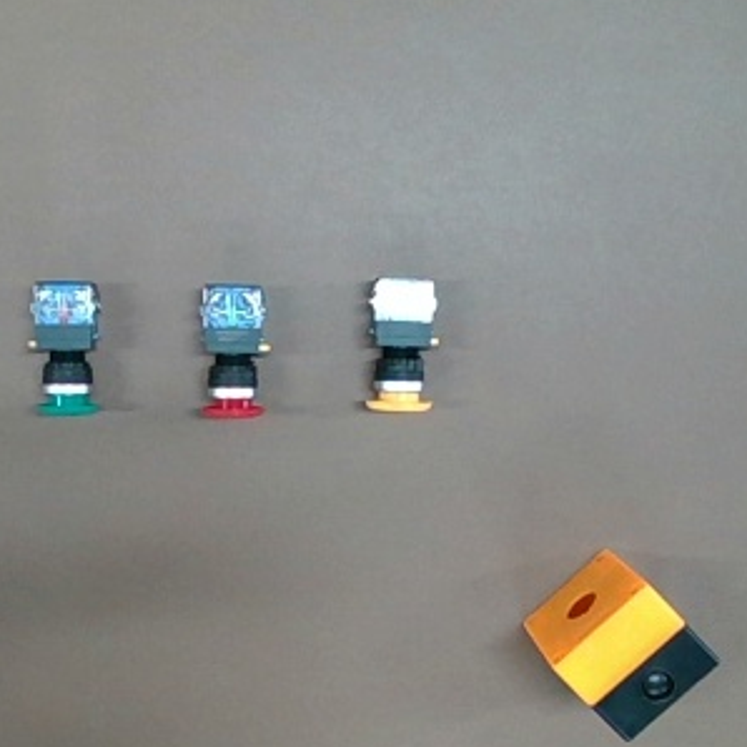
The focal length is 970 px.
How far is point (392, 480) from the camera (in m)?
0.602
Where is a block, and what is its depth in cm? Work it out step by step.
Pixel: (610, 635)
Endpoints: (566, 585), (671, 703)
Apparent size = √((671 − 566)² + (703 − 585)²) = 158 px
True size ≈ 9.0 cm
Distance from the camera = focal length × true size ÷ apparent size = 970 × 9.0 ÷ 158 = 55.3 cm
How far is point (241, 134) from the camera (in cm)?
56.6
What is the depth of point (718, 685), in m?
0.625
